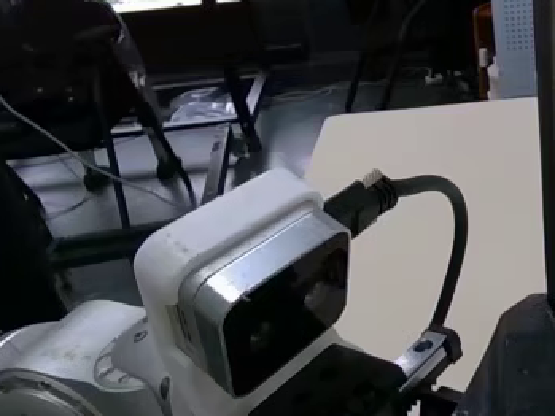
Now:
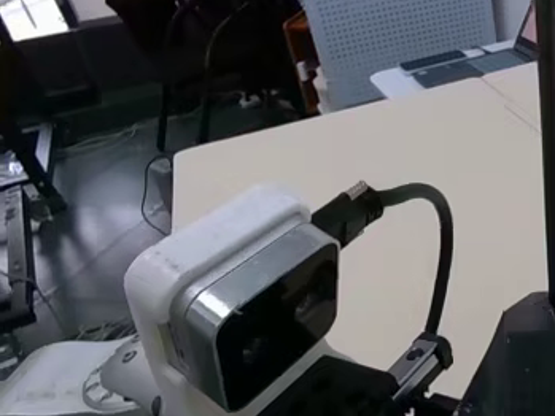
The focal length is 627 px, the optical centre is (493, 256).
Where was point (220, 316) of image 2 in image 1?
moved
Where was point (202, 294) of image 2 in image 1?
moved
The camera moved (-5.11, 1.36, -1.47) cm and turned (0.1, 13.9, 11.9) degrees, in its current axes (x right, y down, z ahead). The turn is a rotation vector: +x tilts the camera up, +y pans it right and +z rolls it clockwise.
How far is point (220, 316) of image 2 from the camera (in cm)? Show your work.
Same point in image 1: it moved, so can't triangulate
Depth ≈ 14.9 cm
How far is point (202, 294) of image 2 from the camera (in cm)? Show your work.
Same point in image 1: it moved, so can't triangulate
Depth ≈ 15.1 cm
